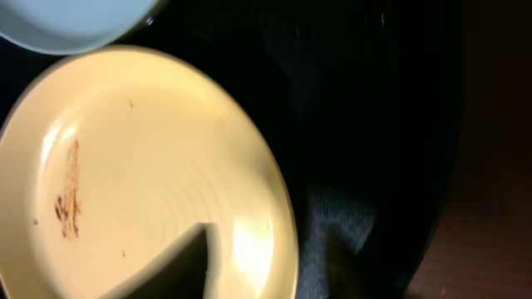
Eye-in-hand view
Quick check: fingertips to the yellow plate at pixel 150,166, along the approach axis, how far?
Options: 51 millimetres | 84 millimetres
51 millimetres
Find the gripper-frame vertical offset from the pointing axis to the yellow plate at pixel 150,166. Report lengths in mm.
Up: 4 millimetres.
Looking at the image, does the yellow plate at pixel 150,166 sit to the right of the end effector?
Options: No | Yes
No
